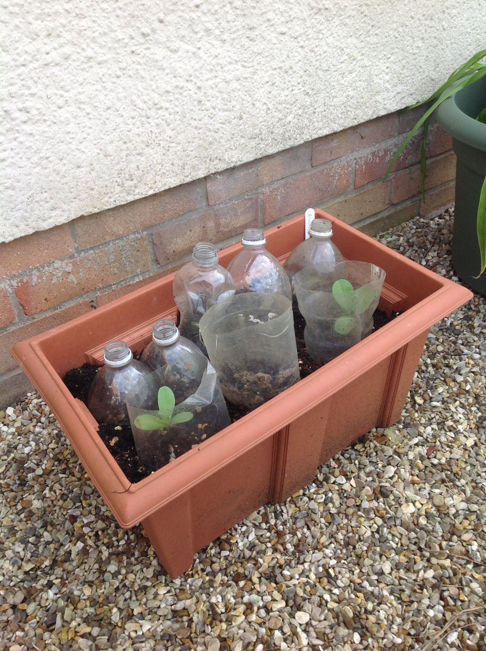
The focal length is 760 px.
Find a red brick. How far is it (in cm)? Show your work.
Location: (84, 274)
Opposite edges: (19, 299), (149, 248)
Size in pixels = √((149 - 19)² + (299 - 248)²) = 140 px
Physical size ≈ 22.4 cm
Distance = focal length × physical size / size in pixels = 760 × 22.4 / 140 = 121.6 cm
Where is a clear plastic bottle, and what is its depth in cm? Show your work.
Location: (199, 289)
Opposite edges: (188, 338), (210, 243)
Size in pixels = √((210 - 188)² + (338 - 243)²) = 98 px
Physical size ≈ 14.1 cm
Distance = focal length × physical size / size in pixels = 760 × 14.1 / 98 = 109.3 cm
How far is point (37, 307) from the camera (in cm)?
119.6
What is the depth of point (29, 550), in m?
1.067
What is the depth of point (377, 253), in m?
1.190
